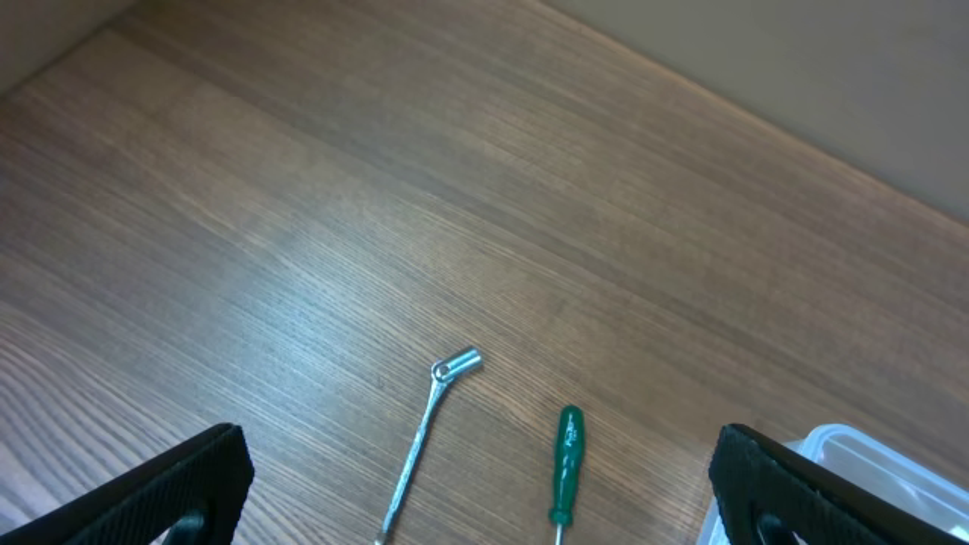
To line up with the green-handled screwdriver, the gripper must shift right.
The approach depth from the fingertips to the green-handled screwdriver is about 176 millimeters.
